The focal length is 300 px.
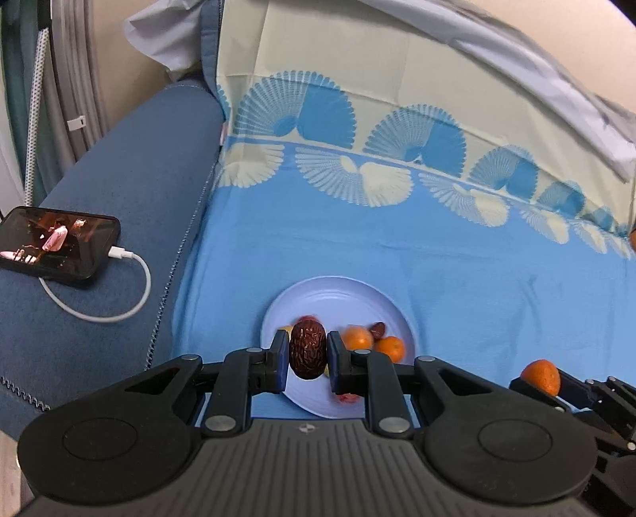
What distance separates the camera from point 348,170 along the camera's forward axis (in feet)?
2.07

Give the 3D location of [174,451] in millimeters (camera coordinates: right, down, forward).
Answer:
(-28, 38, 47)

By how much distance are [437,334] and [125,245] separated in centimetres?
41.9

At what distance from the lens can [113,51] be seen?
1.850 feet

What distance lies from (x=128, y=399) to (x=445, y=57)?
2.468ft

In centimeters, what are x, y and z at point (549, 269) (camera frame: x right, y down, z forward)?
(57.9, 1.0, 54.3)

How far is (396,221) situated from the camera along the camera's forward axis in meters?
0.56

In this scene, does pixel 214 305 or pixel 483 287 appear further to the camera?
pixel 483 287

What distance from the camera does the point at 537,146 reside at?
23.99 inches

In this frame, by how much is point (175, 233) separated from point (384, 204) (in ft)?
1.33

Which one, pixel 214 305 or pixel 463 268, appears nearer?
pixel 214 305

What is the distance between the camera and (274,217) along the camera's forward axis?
1.692ft

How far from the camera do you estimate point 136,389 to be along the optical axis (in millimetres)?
71

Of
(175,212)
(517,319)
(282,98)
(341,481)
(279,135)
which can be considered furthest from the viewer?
(279,135)

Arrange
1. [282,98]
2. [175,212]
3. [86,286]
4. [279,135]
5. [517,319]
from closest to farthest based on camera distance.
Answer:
[86,286], [175,212], [517,319], [282,98], [279,135]

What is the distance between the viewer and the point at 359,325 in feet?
1.19

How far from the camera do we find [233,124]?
0.56 metres

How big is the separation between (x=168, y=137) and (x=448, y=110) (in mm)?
602

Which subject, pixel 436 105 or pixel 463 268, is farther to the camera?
pixel 436 105

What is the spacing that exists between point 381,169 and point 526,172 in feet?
1.55

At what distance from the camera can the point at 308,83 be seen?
0.53 m

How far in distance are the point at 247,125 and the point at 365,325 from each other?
0.47m

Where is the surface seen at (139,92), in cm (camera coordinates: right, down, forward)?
(-52.5, -53.3, 68.5)
